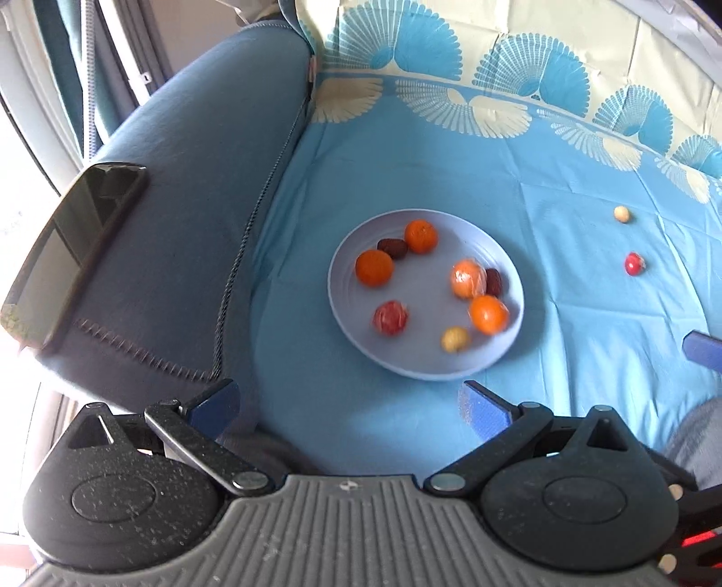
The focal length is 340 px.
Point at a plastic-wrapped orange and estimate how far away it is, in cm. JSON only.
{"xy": [467, 276], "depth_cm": 31.6}
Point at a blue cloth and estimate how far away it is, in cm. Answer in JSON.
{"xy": [600, 337], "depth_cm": 30.8}
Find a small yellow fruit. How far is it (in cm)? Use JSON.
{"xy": [455, 339], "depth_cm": 29.2}
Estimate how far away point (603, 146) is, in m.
0.501
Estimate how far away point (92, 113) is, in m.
0.426
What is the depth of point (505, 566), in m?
0.036
